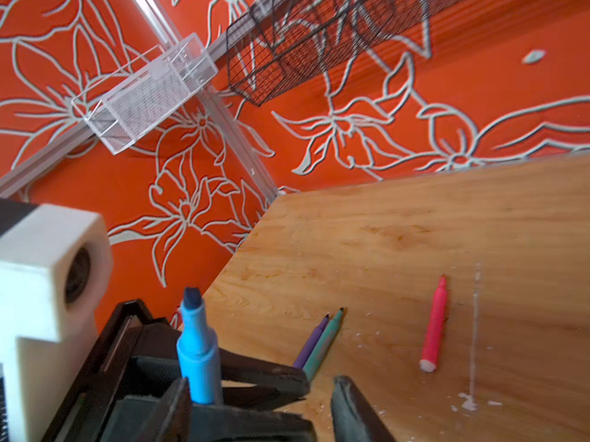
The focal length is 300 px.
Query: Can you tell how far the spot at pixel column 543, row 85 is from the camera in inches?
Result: 18.0 in
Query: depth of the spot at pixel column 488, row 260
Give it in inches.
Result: 16.1 in
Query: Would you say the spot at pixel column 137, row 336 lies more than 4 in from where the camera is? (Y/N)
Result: Y
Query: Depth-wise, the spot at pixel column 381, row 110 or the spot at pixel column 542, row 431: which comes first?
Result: the spot at pixel column 542, row 431
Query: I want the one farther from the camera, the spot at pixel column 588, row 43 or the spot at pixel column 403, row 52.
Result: the spot at pixel column 403, row 52
